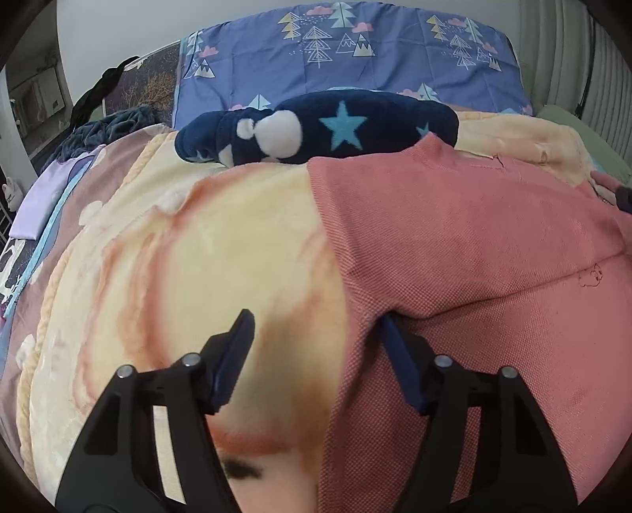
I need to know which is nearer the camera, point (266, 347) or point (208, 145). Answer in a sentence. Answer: That's point (266, 347).
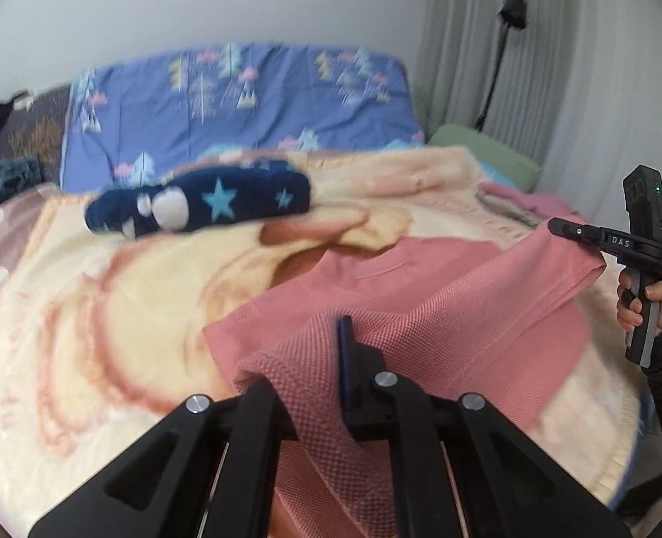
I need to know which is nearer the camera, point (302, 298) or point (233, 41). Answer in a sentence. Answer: That's point (302, 298).
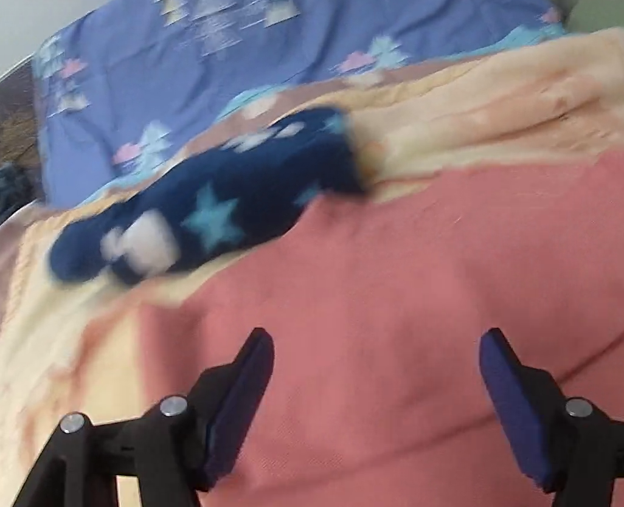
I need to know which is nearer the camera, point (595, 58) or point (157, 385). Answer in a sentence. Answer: That's point (157, 385).
